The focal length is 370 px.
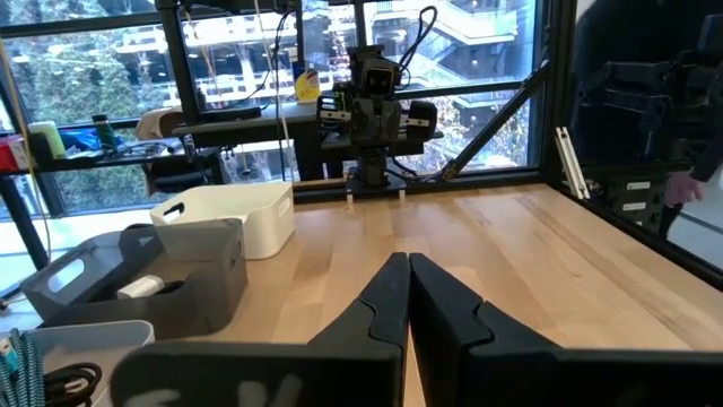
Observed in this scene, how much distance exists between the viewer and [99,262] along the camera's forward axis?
469 mm

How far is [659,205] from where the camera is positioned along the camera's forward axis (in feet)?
2.492

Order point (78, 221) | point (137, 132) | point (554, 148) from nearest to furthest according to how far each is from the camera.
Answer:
point (554, 148) → point (137, 132) → point (78, 221)

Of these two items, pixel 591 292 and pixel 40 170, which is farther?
pixel 40 170

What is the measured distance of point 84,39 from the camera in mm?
3132

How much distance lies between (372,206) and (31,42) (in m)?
4.019

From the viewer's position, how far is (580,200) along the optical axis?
654mm

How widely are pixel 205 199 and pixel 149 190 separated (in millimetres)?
2973

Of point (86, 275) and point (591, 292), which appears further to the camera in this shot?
point (86, 275)

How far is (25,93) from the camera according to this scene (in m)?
3.241

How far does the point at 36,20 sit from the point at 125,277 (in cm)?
393.8

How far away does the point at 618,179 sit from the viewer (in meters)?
0.746

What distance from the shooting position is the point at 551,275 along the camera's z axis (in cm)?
43.6

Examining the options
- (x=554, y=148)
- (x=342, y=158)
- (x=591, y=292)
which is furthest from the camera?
(x=342, y=158)

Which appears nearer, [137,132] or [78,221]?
[137,132]

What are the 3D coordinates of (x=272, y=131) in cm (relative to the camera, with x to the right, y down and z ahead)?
(-27.0, -22.2, 107.5)

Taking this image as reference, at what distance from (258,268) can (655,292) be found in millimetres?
484

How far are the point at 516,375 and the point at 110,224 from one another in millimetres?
4117

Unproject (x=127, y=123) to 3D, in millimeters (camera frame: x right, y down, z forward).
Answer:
(-2193, -769, 3344)

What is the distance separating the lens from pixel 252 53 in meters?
2.598

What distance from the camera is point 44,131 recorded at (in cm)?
197.8

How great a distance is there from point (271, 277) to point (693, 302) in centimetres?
47.6

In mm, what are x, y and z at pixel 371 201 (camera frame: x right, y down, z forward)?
(13, -11, 752)
